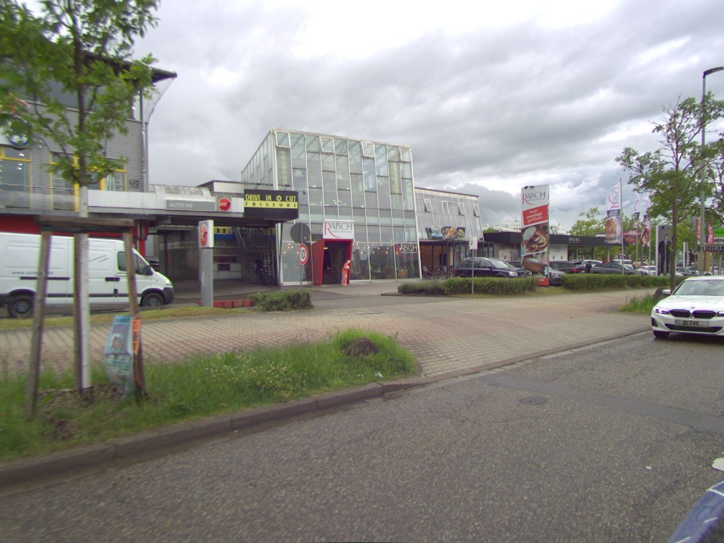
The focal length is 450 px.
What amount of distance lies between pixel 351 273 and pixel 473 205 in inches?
820

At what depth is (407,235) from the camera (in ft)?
114

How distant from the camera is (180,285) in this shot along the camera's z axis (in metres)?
31.3

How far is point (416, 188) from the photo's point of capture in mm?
41139

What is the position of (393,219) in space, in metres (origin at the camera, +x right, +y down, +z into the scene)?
(2.44, -3.84, 34.40)

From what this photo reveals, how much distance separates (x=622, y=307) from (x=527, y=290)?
5941mm

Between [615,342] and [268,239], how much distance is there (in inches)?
1015

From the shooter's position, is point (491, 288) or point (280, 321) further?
point (491, 288)

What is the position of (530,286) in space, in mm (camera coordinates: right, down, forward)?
(8442, 728, 22518)

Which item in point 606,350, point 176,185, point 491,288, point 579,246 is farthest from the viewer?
point 579,246

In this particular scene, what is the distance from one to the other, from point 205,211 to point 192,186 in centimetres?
1429

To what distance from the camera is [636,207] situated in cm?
3100

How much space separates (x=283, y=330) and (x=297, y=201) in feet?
58.1

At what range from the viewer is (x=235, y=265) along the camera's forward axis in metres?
38.8

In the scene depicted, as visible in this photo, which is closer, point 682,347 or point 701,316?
point 682,347

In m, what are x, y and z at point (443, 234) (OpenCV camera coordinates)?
(7.63, -3.35, 42.00)

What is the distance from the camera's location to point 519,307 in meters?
14.9

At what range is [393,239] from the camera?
34.2 m

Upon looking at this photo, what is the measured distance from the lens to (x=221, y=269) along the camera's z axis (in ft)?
125

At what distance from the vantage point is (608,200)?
29.9 metres

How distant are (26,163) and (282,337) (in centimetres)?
2077

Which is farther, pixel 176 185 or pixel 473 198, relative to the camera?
pixel 473 198

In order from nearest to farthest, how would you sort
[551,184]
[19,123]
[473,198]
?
[19,123] → [551,184] → [473,198]
